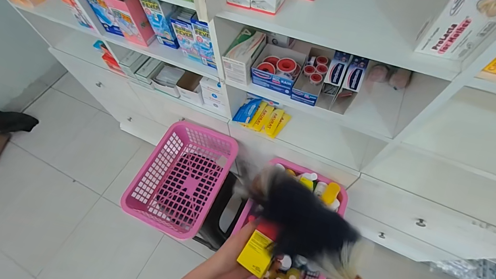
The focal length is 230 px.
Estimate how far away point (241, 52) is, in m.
0.627
